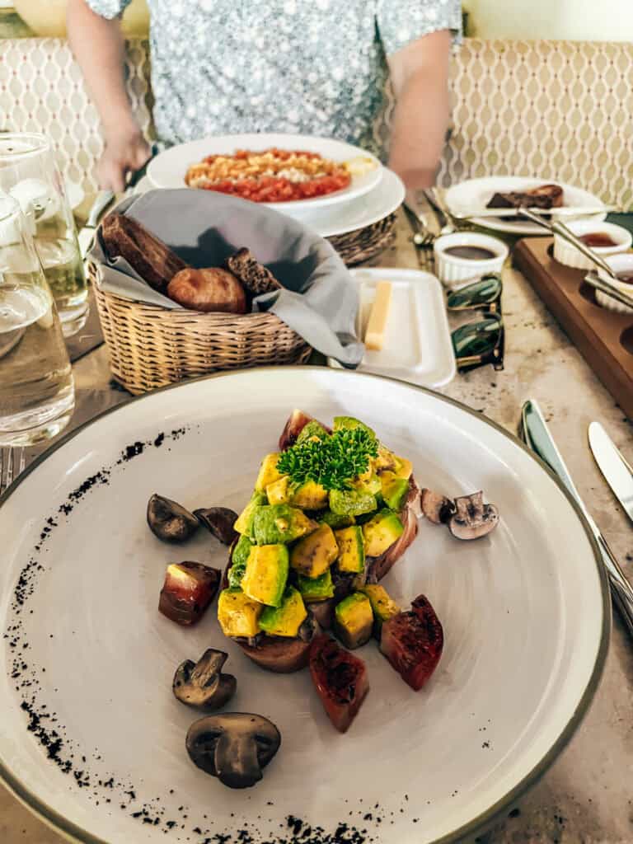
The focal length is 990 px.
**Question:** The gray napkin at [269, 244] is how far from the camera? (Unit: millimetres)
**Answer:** 880 millimetres

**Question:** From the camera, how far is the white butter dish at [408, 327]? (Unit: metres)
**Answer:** 0.892 metres

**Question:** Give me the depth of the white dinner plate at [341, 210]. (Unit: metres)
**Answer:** 1.058 metres

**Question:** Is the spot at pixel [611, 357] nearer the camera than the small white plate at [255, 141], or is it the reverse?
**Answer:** the spot at pixel [611, 357]

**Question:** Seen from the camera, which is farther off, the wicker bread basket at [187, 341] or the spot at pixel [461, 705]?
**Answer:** the wicker bread basket at [187, 341]

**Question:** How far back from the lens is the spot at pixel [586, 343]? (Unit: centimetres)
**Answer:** 89.3 centimetres

